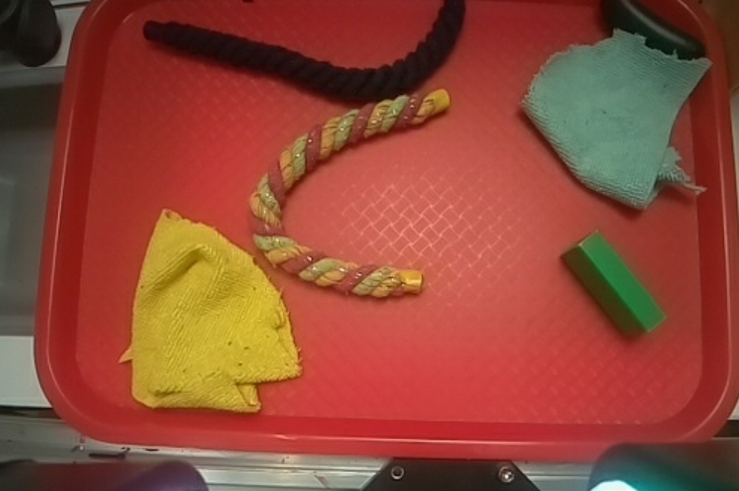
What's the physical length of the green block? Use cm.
6.0
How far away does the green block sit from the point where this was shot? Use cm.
25.7
